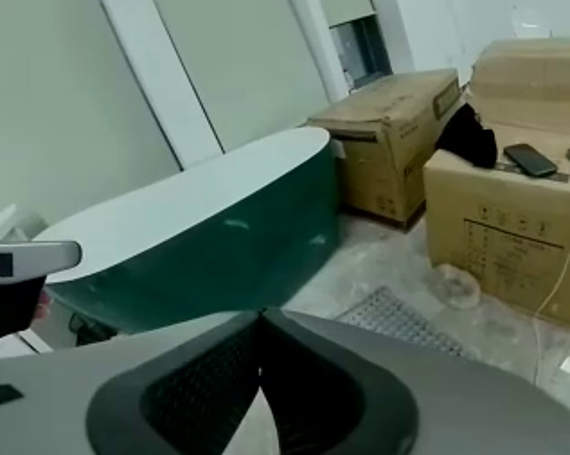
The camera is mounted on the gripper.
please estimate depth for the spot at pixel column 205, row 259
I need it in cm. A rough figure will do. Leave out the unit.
77
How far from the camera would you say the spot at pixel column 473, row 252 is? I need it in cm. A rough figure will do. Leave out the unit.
75
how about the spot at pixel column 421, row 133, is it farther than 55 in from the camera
No
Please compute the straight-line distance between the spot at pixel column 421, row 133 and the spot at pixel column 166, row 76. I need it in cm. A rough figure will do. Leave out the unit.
115
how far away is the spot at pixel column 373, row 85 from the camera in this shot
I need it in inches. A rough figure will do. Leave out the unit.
54
